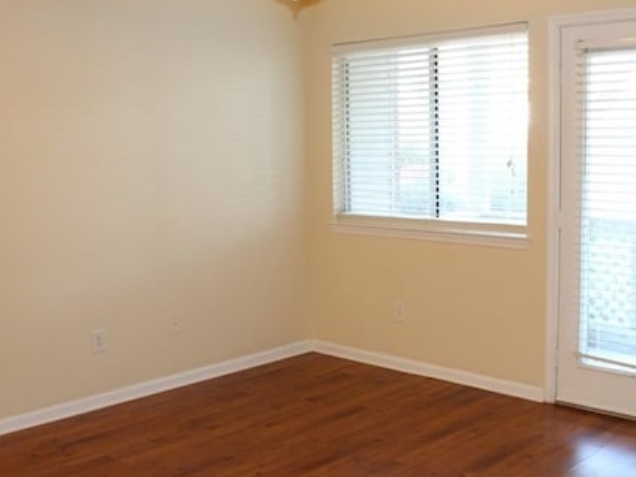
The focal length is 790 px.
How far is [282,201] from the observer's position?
17.8ft

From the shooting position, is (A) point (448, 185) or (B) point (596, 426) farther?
(A) point (448, 185)

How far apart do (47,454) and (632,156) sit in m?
3.24

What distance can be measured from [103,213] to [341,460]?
6.34 ft

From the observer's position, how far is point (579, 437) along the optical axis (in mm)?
3901

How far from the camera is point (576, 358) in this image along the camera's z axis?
169 inches

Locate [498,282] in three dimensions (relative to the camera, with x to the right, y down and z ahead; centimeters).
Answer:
(105, 25, 458)

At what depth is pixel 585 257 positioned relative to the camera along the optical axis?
4.19m

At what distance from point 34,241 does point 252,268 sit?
1.51 metres

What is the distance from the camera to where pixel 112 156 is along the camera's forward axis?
177 inches

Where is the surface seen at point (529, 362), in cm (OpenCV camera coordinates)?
(121, 71, 448)

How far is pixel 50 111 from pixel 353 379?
238 cm

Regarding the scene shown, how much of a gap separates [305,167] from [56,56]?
1.91m

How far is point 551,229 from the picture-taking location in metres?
4.31

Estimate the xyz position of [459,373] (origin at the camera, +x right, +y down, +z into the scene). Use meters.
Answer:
(0.87, 0.83, 4.82)

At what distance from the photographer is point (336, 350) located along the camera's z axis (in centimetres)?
551

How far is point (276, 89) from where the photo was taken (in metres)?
5.32

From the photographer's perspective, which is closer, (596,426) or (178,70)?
(596,426)

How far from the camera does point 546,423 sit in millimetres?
4099

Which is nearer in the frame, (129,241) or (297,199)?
(129,241)

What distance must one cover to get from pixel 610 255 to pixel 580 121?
28.4 inches
